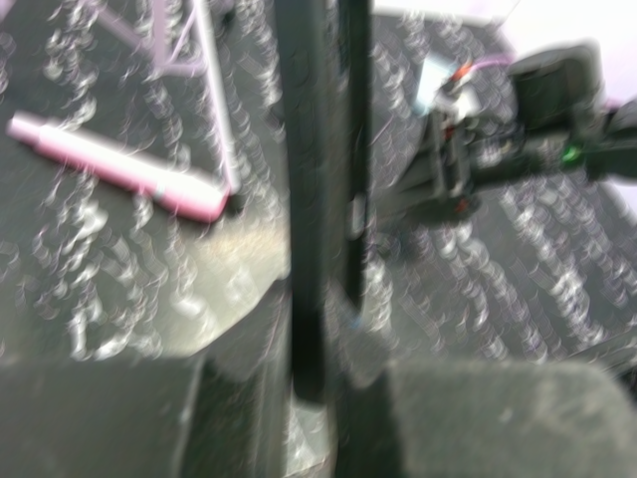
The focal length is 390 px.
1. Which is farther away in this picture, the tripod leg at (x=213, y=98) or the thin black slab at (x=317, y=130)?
the tripod leg
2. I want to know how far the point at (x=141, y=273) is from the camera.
393 mm
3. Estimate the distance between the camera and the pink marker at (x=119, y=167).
410 mm
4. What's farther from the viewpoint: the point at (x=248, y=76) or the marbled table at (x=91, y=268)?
the point at (x=248, y=76)
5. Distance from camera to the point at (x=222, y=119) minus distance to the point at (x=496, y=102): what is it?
-348 mm
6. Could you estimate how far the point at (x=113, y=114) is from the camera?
472 mm
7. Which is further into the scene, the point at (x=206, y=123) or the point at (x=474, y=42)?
the point at (x=474, y=42)
